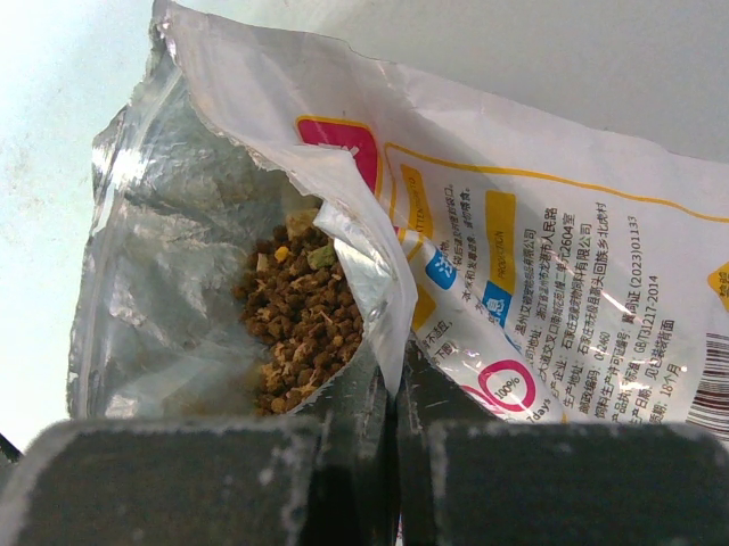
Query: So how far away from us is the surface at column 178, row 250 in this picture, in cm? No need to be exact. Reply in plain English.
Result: The surface at column 178, row 250 lies at roughly 26 cm from the camera.
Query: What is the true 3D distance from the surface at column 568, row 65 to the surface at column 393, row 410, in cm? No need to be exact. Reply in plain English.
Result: The distance from the surface at column 568, row 65 to the surface at column 393, row 410 is 27 cm.
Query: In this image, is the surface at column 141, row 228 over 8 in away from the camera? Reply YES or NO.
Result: YES.
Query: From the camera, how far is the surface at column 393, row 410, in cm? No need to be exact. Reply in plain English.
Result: The estimated depth of the surface at column 393, row 410 from the camera is 9 cm.
